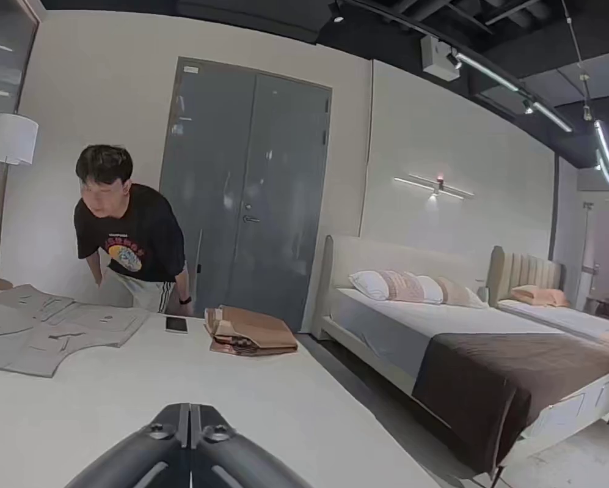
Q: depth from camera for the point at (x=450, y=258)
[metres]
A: It's roughly 3.701m from the lens.
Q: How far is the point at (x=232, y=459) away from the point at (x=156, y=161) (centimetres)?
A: I get 292.8cm.
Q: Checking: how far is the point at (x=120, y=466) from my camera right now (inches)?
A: The camera is 2.5in from the point at (x=120, y=466).
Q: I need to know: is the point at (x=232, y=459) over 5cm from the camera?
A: yes
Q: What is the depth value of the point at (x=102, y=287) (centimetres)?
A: Looks like 251.6cm.
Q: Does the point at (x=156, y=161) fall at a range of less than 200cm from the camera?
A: no
